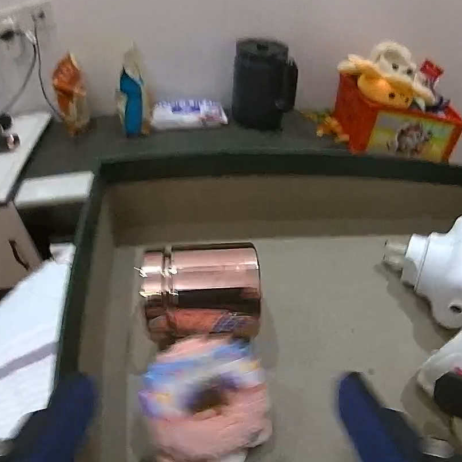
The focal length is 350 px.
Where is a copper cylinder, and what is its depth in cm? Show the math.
Location: (193, 287)
Edge pixels: (141, 296), (260, 289)
Apparent size = sqrt((260 - 141)^2 + (296 - 289)^2) = 119 px
Actual size: about 5.1 cm
Distance = focal length * actual size / apparent size = 350 * 5.1 / 119 = 15.0 cm
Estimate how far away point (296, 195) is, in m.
0.21
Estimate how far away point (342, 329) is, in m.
0.19
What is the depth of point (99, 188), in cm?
18.1
